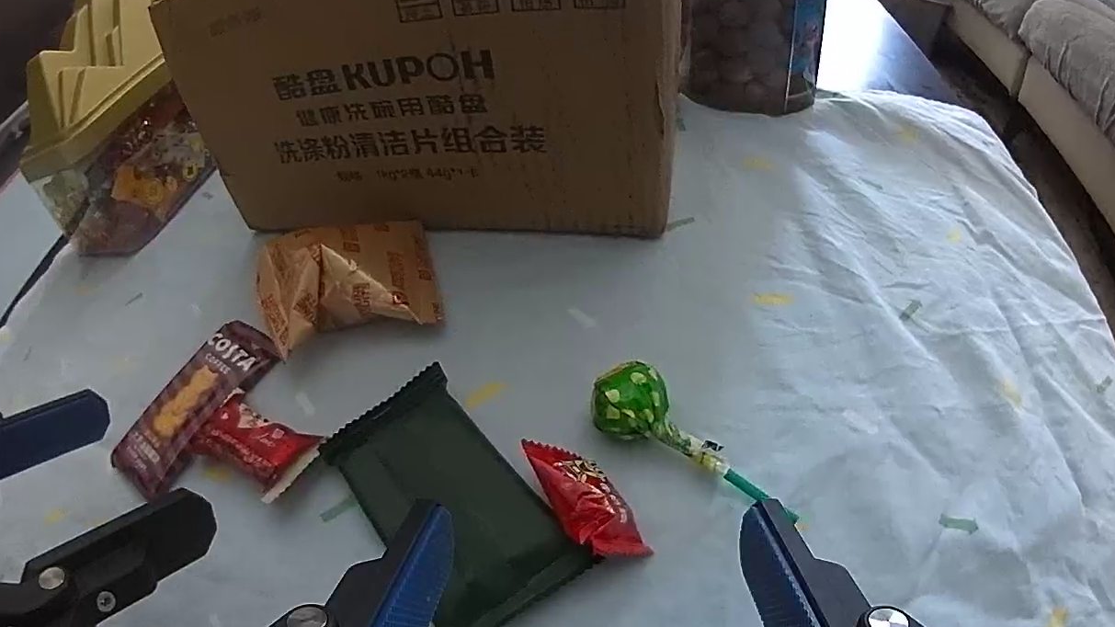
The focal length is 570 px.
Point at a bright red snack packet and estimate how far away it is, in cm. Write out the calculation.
Pixel: (580, 492)
Opposite edges: (557, 516), (610, 481)
Size in the image = sqrt((610 - 557)**2 + (516 - 481)**2) = 64 px
Physical size ~ 1.8 cm
Distance from the camera = focal length * physical size / size in the image = 570 * 1.8 / 64 = 16.0 cm
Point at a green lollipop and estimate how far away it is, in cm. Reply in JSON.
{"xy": [631, 396], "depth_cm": 17.0}
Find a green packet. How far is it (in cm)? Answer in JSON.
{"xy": [416, 446], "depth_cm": 17.7}
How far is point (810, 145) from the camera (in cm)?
28.6
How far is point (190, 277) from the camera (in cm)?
26.0
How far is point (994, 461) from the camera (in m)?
0.166
